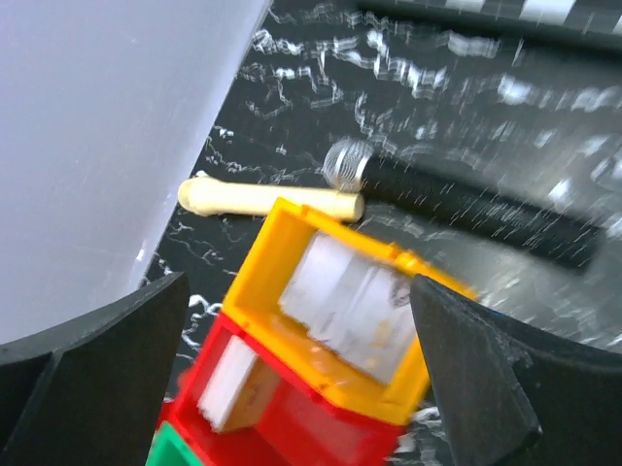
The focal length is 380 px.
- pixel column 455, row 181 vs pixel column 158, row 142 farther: pixel column 158, row 142
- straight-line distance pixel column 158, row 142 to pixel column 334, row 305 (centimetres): 31.8
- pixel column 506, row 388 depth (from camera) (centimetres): 8.0
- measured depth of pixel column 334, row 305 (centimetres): 35.7
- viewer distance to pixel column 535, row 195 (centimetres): 31.1
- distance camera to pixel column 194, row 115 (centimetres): 51.6
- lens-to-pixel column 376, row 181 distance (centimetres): 34.2
